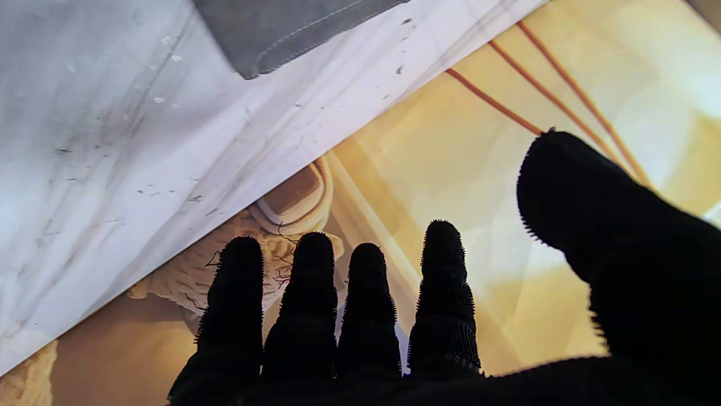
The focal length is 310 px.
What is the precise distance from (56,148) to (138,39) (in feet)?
0.261

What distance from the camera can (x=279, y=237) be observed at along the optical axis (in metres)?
0.456

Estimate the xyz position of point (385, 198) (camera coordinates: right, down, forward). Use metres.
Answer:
(0.040, -0.007, 0.453)

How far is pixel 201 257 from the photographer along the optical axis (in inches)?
18.14

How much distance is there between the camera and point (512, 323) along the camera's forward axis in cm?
40.4

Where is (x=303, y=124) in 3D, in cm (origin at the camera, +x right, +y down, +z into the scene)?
(-6.0, -8.7, 34.0)

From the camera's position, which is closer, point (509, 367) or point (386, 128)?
point (509, 367)

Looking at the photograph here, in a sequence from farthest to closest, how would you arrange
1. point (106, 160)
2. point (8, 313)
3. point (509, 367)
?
point (509, 367) > point (8, 313) > point (106, 160)

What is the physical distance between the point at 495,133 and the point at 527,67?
0.131m

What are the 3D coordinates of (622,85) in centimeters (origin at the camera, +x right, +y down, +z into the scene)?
(40.6, -18.0, 46.8)

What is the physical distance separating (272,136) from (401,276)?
0.251 metres

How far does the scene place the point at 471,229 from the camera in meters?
0.432

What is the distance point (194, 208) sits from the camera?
352 mm

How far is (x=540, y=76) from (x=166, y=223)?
56.6 cm

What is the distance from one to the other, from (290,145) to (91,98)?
0.225 meters

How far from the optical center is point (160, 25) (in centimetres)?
14.1

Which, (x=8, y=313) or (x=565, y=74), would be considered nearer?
(x=8, y=313)

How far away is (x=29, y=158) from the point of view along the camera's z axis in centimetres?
15.7

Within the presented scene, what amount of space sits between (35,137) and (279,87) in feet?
0.488

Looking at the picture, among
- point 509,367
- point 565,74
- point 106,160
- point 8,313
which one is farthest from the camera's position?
point 565,74

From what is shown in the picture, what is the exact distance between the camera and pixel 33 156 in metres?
0.158

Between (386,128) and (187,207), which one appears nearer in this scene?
(187,207)

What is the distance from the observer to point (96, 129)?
169 millimetres
